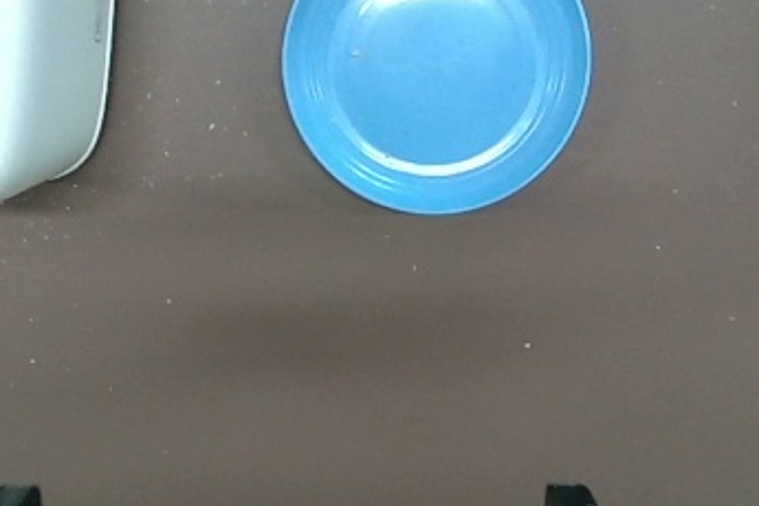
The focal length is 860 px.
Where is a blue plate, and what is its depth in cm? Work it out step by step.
Pixel: (438, 40)
Edge pixels: (284, 59), (590, 59)
Size in pixels = 590 - 284 = 306 px
Actual size ≈ 19.6 cm
Distance = focal length · actual size / size in pixels = 860 · 19.6 / 306 = 55.1 cm
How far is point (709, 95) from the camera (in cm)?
57.5
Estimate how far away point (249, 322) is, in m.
0.60
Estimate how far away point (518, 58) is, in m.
0.56
